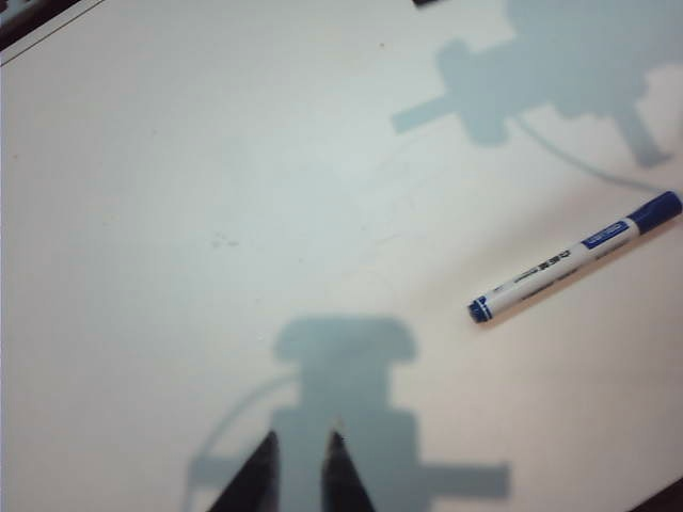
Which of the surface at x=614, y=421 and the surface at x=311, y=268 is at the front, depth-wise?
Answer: surface at x=614, y=421
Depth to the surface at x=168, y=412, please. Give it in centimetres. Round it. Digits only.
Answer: 34
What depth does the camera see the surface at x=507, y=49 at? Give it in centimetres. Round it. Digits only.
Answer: 36
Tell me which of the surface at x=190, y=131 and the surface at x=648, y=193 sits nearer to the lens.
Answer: surface at x=648, y=193
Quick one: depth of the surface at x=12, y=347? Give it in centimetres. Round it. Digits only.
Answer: 37
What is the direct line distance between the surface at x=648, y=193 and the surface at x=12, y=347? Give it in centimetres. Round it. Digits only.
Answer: 47
